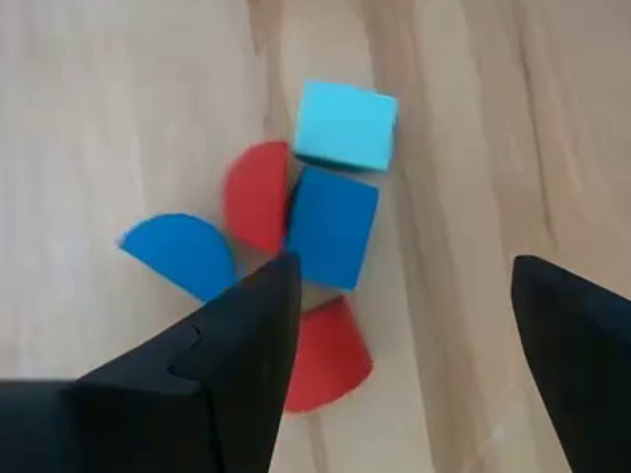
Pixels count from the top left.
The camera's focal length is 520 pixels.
does the gripper need to shift right to line up with the blue half-round block at 172,241
True or false?
False
In this picture, the red half-round block at 254,204 is left of the gripper or right?
Left
Give the along-axis distance from the fingertip plane to the blue half-round block at 172,241. (in millimeters) Write numbers in words.
Fifty-one millimetres
How far to go forward till I'm level with the red half-round block at 254,204 (millimeters)? Write numbers in words.
Sixty-two millimetres
